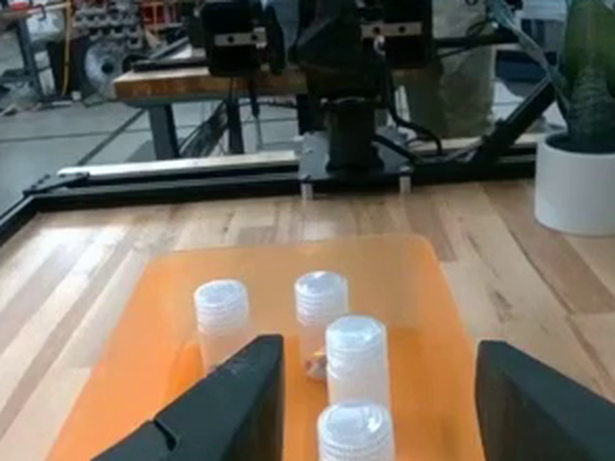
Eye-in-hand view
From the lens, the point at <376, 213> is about 687 millimetres away.
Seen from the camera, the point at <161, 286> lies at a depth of 453 millimetres.
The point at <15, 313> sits 546 millimetres from the camera.
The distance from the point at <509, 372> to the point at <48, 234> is 690 millimetres.
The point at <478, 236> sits 605 millimetres from the camera.
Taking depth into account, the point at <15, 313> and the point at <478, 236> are 398 millimetres apart.
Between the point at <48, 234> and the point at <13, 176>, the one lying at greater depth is the point at <13, 176>.
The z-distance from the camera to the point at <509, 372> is 91 millimetres.
